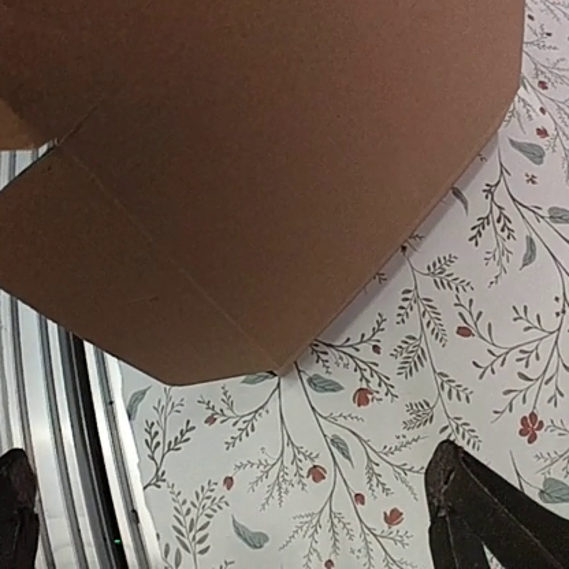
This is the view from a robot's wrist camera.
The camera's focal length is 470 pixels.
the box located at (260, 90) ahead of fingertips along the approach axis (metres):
0.07
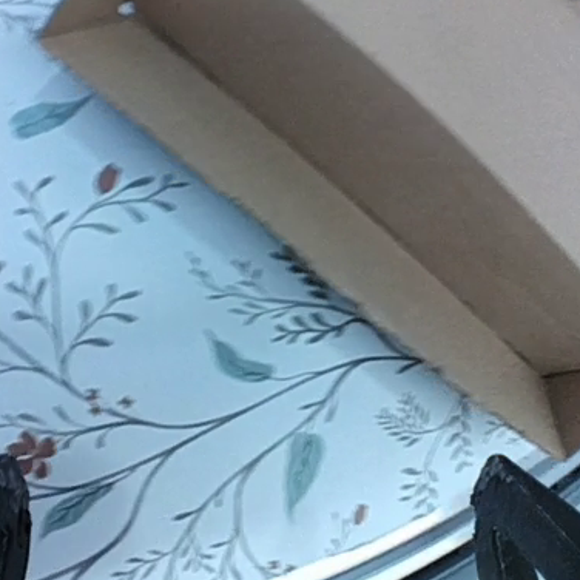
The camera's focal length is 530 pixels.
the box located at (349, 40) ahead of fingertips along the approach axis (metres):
0.10
